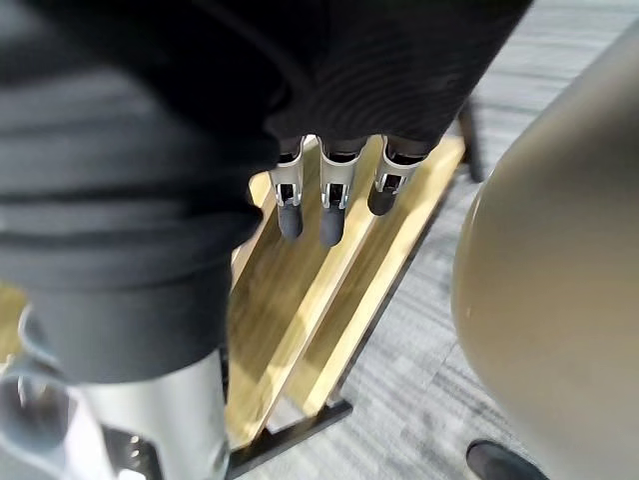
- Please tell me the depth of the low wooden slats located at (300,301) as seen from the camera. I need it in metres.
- approx. 0.403 m
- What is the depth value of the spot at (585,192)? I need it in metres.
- approx. 0.115 m
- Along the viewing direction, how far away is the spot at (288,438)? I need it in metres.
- approx. 0.439 m
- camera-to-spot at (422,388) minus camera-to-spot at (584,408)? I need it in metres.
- approx. 0.444 m
